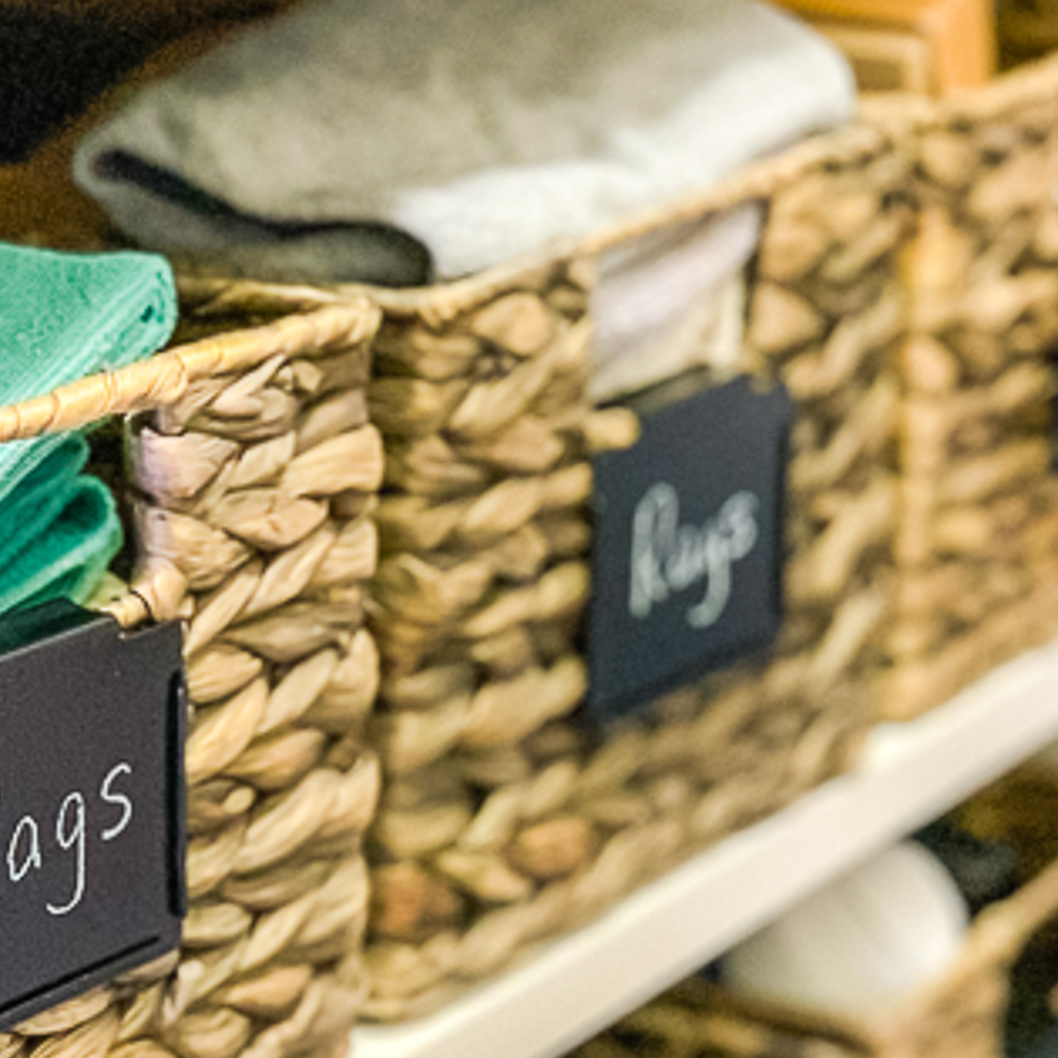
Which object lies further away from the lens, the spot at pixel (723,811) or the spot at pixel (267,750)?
The spot at pixel (723,811), it's more distant.

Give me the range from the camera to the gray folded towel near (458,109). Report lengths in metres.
Somewhere near 1.69 m.

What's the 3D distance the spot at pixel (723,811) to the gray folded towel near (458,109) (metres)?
Somewhere around 0.25 m.

